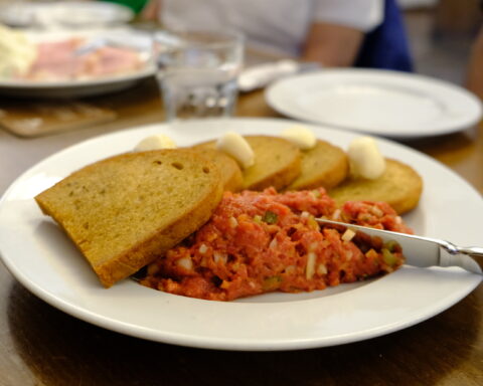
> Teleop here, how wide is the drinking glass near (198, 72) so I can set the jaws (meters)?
about 0.080 metres
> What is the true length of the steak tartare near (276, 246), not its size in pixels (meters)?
about 0.151 metres
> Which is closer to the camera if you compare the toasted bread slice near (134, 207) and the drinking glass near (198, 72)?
the toasted bread slice
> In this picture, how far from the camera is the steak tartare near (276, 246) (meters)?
about 0.480 metres
